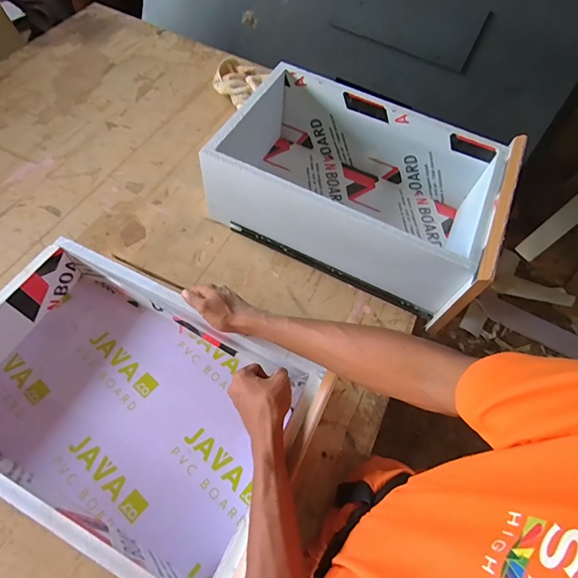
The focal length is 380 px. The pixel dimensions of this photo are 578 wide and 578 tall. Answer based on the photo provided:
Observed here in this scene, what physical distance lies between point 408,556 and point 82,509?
18.06 inches

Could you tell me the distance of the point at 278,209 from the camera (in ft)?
2.280

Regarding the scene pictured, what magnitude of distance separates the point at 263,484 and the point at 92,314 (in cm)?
45.1

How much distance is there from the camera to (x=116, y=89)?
1.013m

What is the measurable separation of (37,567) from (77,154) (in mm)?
799

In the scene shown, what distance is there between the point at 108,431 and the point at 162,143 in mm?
674

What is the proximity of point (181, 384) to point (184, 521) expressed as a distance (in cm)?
19.4

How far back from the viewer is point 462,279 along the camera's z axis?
61.1cm

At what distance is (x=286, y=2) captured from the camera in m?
1.487

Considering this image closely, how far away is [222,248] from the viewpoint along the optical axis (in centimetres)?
78.1

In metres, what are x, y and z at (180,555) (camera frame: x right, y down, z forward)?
(-0.144, 0.353, 0.499)

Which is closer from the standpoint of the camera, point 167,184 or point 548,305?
point 167,184

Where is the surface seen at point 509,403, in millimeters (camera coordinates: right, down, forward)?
(156, 81, 266)

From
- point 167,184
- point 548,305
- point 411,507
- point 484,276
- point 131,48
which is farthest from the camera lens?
point 548,305

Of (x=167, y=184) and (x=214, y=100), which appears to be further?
(x=214, y=100)

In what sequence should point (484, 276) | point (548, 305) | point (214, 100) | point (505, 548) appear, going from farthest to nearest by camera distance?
point (548, 305) → point (214, 100) → point (484, 276) → point (505, 548)

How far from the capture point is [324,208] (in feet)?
2.102

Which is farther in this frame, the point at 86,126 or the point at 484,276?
the point at 86,126

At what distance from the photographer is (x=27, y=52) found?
41.46 inches

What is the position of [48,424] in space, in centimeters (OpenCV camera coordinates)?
(-36.9, 20.8, 57.8)

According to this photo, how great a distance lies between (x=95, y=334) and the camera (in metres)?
0.657

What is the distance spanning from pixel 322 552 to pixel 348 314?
0.394 m

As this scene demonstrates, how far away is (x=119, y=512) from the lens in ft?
1.713
